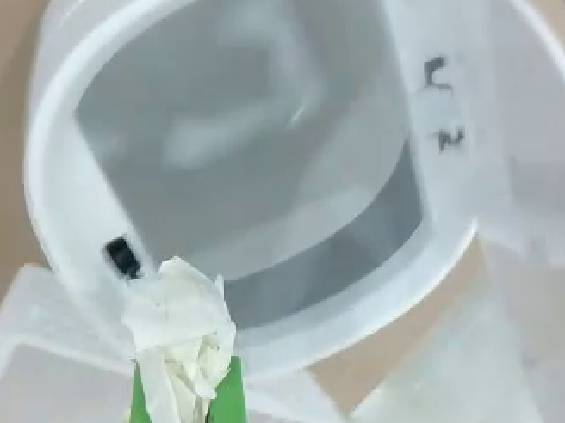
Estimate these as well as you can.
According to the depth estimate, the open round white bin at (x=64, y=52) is one hundred forty-three millimetres from the camera.
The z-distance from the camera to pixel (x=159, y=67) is two hundred sixty-six millimetres.
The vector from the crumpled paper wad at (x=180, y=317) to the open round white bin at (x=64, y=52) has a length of seventy millimetres.
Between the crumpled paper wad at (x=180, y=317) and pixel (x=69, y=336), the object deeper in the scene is pixel (x=69, y=336).
